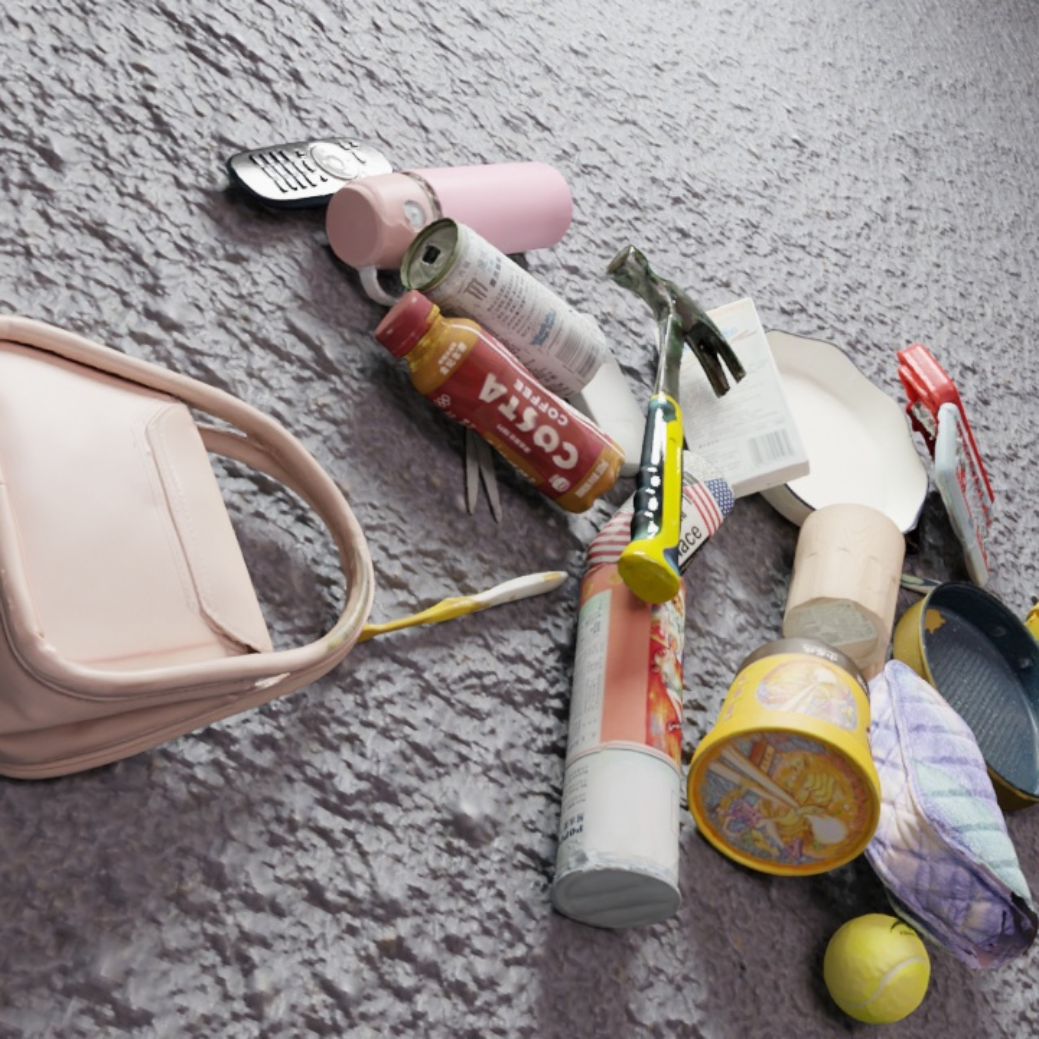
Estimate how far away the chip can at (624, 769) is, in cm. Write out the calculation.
Edge pixels: (608, 564), (604, 927)
Physical size across the view ≈ 21.4 cm
Apparent size = sqrt((608 - 604)^2 + (927 - 564)^2) = 363 px
Focal length ≈ 1320 px
Distance from the camera = focal length * physical size / apparent size = 1320 * 21.4 / 363 = 77.8 cm
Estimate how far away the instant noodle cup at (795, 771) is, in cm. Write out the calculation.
Edge pixels: (786, 639), (786, 877)
Physical size across the view ≈ 15.2 cm
Apparent size = 877 - 639 = 238 px
Distance from the camera = focal length * physical size / apparent size = 1320 * 15.2 / 238 = 84.3 cm
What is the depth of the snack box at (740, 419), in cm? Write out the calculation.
Edge pixels: (709, 309), (769, 487)
Physical size across the view ≈ 14.6 cm
Apparent size = sqrt((769 - 709)^2 + (487 - 309)^2) = 188 px
Distance from the camera = focal length * physical size / apparent size = 1320 * 14.6 / 188 = 102.5 cm
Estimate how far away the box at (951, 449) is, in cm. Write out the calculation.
Edge pixels: (905, 347), (989, 580)
Physical size across the view ≈ 22.1 cm
Apparent size = sqrt((989 - 905)^2 + (580 - 347)^2) = 248 px
Distance from the camera = focal length * physical size / apparent size = 1320 * 22.1 / 248 = 117.6 cm
